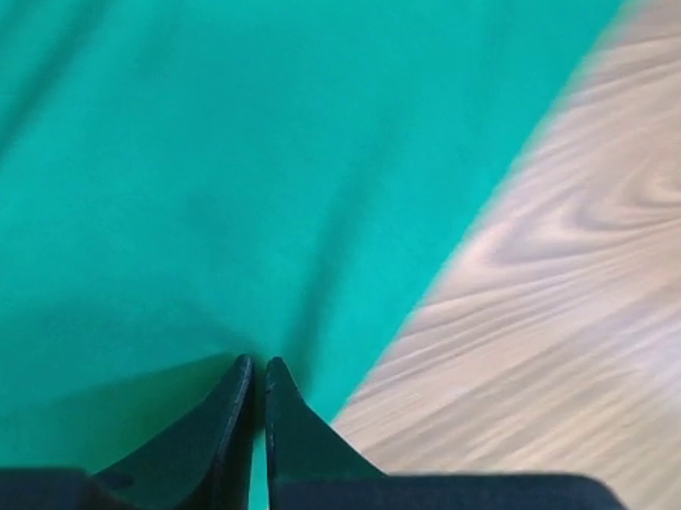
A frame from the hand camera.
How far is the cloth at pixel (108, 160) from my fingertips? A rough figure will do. roughly 6 centimetres
